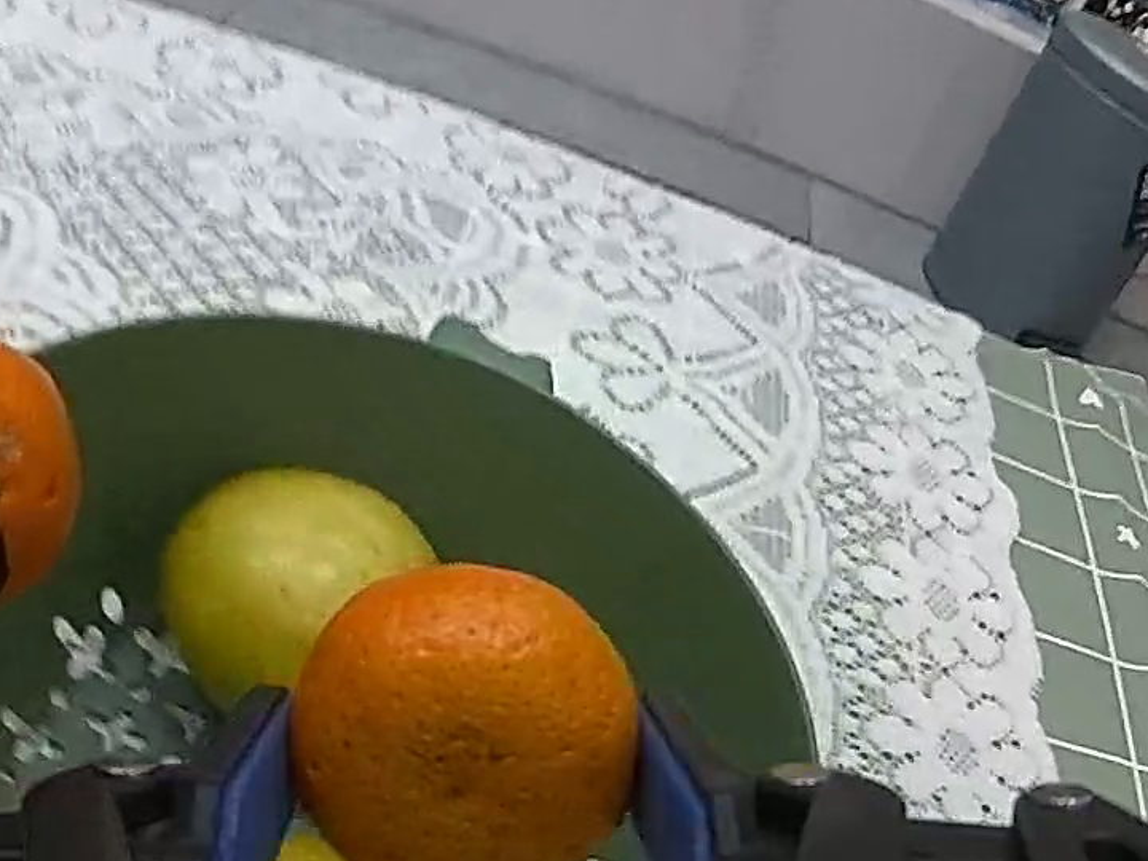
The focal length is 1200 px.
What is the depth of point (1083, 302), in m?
1.35
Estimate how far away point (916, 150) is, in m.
1.52
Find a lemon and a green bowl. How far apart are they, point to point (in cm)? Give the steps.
Lemon: at (267, 558), depth ≈ 25.6 cm
Green bowl: at (498, 472), depth ≈ 28.7 cm
Gap in the image plane ≈ 5.4 cm
Depth gap = 28.7 - 25.6 = 3.1 cm
Straight-line distance = √(gap in the image plane² + depth gap²) = √(5.4² + 3.1²) = 6.2 cm
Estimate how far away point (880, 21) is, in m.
1.43
